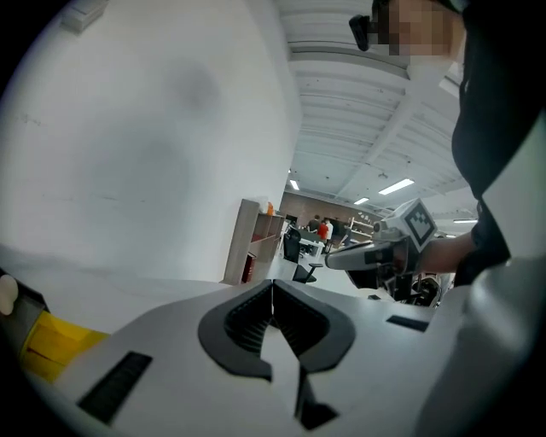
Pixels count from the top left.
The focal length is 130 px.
Query: In this picture, how far from the camera is the spot at pixel (x=307, y=206) (cm)? Answer in JSON.
Result: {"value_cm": 478.9}
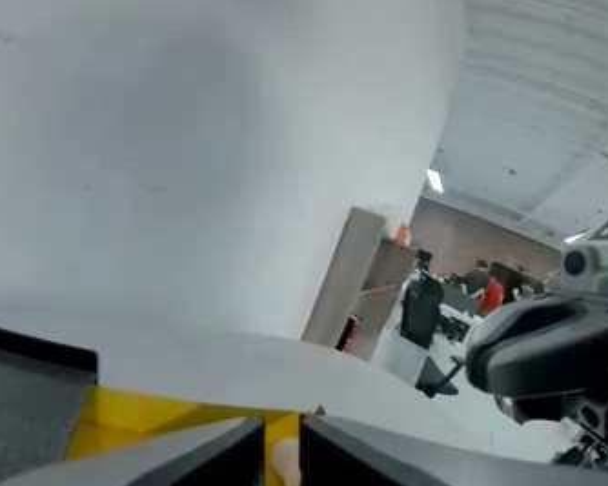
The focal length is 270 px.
Query: In this picture, how far from the camera is the spot at pixel (x=448, y=230) (cm)? Answer in JSON.
Result: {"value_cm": 474.2}
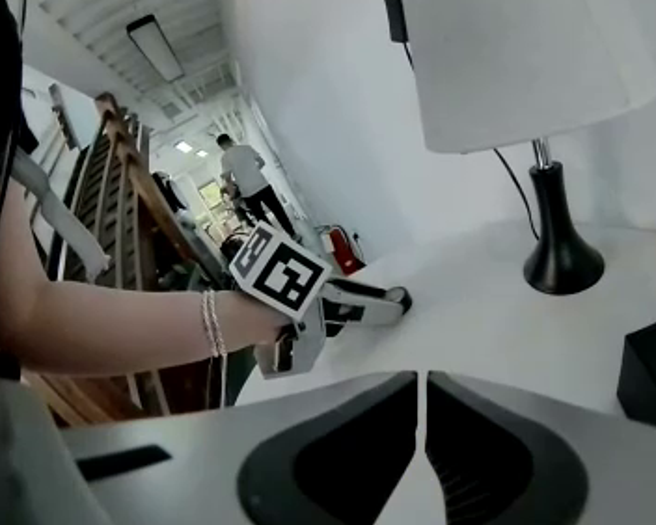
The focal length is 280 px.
Query: In this picture, how far from the camera is the spot at pixel (x=267, y=382) (cm)? Answer in JSON.
Result: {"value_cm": 41.9}
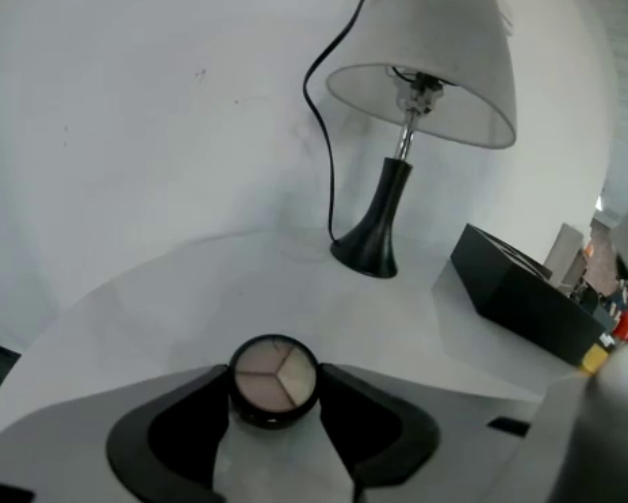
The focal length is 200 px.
Query: In this picture, how far from the camera is the spot at pixel (x=115, y=109) (cm)? Answer in JSON.
Result: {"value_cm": 18.3}
